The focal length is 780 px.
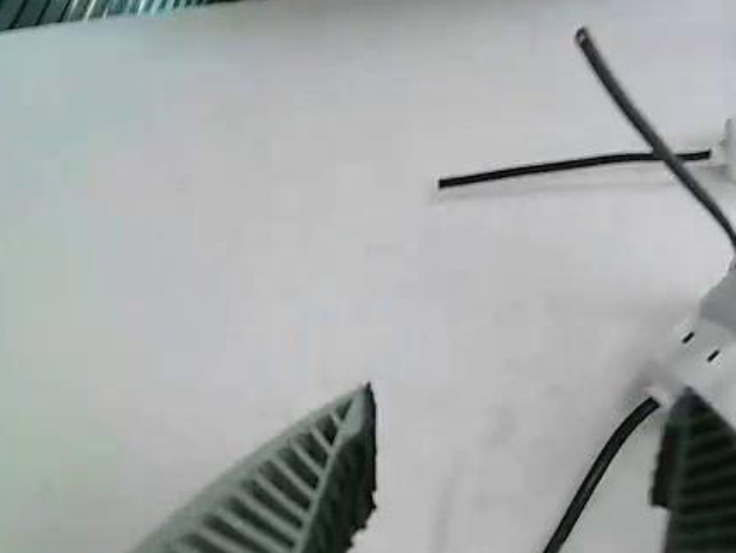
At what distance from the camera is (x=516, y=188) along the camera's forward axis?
348 millimetres

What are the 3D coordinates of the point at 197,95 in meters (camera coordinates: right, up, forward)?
(-0.090, 0.096, 0.417)

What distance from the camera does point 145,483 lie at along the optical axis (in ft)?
1.03

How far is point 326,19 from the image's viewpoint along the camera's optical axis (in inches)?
16.73

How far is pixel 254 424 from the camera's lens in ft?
1.04

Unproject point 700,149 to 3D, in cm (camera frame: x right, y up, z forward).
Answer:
(14.7, 5.6, 34.0)

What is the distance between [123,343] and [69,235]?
0.240 ft

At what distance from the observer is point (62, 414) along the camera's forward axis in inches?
13.28

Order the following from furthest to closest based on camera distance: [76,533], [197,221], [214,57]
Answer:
[214,57], [197,221], [76,533]

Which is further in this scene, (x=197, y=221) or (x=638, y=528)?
(x=197, y=221)

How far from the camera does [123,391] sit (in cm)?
33.7

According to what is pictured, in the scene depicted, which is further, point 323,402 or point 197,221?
point 197,221

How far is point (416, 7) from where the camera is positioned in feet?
1.37

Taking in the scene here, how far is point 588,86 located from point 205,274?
7.86 inches

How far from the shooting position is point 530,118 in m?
0.37

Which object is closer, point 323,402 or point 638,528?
point 638,528

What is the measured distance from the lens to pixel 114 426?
0.33m

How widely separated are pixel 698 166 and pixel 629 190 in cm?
3.2

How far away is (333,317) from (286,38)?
0.17m

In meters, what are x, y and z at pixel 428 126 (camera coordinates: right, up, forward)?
(0.029, 0.072, 0.376)

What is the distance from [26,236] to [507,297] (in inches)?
9.33

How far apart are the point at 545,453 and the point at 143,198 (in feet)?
0.74

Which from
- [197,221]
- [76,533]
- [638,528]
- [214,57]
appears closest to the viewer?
[638,528]
